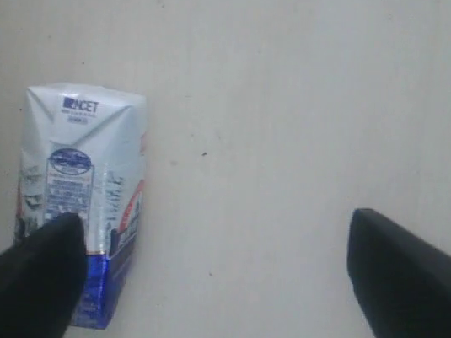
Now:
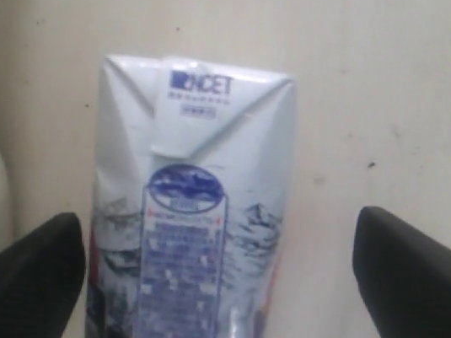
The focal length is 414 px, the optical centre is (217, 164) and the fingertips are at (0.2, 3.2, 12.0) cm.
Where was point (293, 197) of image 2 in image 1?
[157, 172]
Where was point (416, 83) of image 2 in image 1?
[231, 105]
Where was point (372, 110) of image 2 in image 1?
[204, 121]
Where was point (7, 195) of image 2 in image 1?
out of view
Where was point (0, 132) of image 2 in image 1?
out of view
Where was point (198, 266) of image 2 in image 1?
[77, 203]
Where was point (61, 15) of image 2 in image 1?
[4, 48]
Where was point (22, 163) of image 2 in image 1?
out of view
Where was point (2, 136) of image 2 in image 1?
out of view
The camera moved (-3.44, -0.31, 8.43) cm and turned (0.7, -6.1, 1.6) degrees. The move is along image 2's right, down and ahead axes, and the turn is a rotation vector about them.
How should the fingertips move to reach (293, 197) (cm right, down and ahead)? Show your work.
Same point in image 1: (157, 172)
Lens distortion: small
Without the rotation = (157, 172) rotated by (-0.7, 6.1, -1.6) degrees = (202, 178)
Shift in x = 202 − 293 = -91 px
Pixels from centre = 202 − 217 = -15 px
Depth = (focal length × move right − pixels from centre × move ahead) / shift = (414 × (-3.44) − (-15) × 8.43) / (-91) = (-1424.16 − (-126.45)) / (-91) = -1297.71 / (-91) = 14.3 cm
Right of the camera = (x − centre x) × depth / focal length = (293 − 217) × 14.3 / 414 = 2.6 cm
Down from the camera = (y − centre y) × depth / focal length = (197 − 164) × 14.3 / 414 = 1.1 cm
Offset = (right, down, depth) − fingertips = (2.6, 1.1, 14.3) − (0.2, 3.2, 12.0) = (2.4, -2.1, 2.3) cm
Would closing now pinch that exact spot? no
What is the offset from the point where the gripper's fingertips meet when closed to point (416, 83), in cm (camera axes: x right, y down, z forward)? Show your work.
Same point in image 1: (231, 105)
Lens distortion: small
Without the rotation = (231, 105) rotated by (-0.7, 6.1, -1.6) degrees = (274, 109)
Shift in x = 274 − 416 = -142 px
Pixels from centre = 274 − 217 = 57 px
Depth = (focal length × move right − pixels from centre × move ahead) / shift = (414 × (-3.44) − 57 × 8.43) / (-142) = (-1424.16 − 480.51) / (-142) = -1904.67 / (-142) = 13.4 cm
Right of the camera = (x − centre x) × depth / focal length = (416 − 217) × 13.4 / 414 = 6.4 cm
Down from the camera = (y − centre y) × depth / focal length = (83 − 164) × 13.4 / 414 = -2.6 cm
Offset = (right, down, depth) − fingertips = (6.4, -2.6, 13.4) − (0.2, 3.2, 12.0) = (6.2, -5.8, 1.4) cm
Would closing now pinch that exact spot? no
